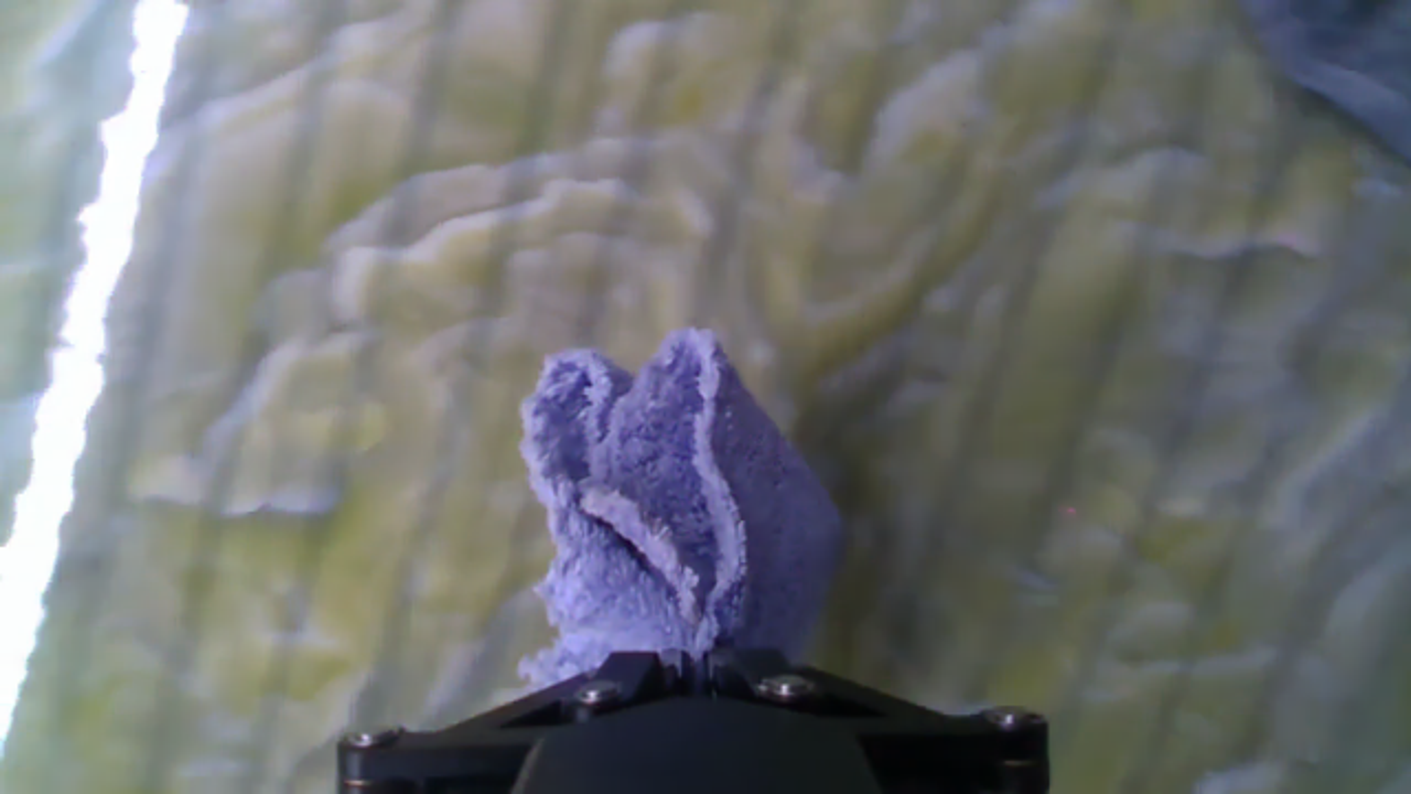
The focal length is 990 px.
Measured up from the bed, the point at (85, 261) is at 0.000 metres.
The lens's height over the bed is 0.395 metres.
